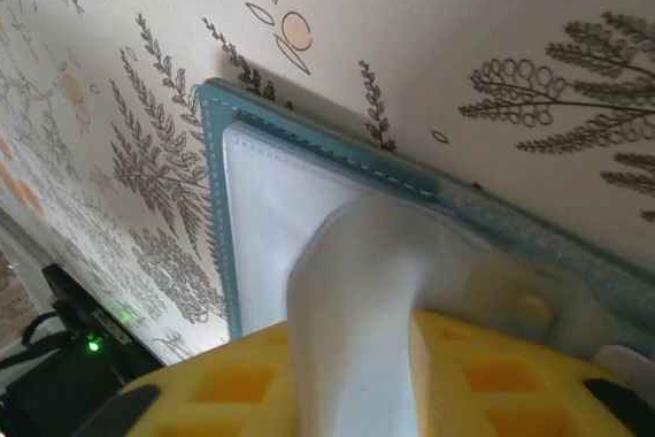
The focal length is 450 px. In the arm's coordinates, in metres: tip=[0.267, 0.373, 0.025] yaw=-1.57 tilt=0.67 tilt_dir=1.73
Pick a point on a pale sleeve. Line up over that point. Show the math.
Pale sleeve: at (349, 265)
Where the gripper would land: (376, 324)
Error right in the picture ≈ -0.008 m
Error up in the picture ≈ 0.012 m
Picture right, in the arm's axes = (cos(yaw), sin(yaw)) = (cos(-1.57), sin(-1.57)) = (0.001, -1.000)
Picture up, in the arm's axes = (-sin(yaw), cos(yaw)) = (1.000, 0.001)
Move = error right × picture right + error up × picture up = -0.008 × (0.001, -1.000) + 0.012 × (1.000, 0.001) = (0.012, 0.008) m
Target = tip + move = (0.267, 0.373) + (0.012, 0.008) = (0.279, 0.381) m
Distance to move = √(0.012² + 0.008²) = 0.014 m
Lined up before the move (within 0.02 m)? 0.014 < 0.02, so yes
